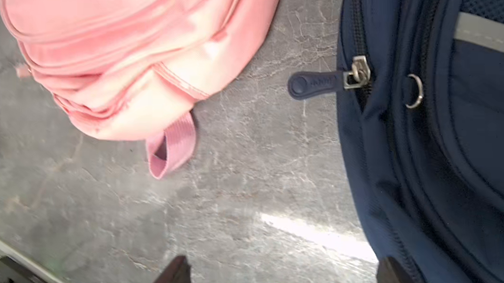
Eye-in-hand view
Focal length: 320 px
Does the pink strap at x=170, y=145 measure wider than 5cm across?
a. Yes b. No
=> b
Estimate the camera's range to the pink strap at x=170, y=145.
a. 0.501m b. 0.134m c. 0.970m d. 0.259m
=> d
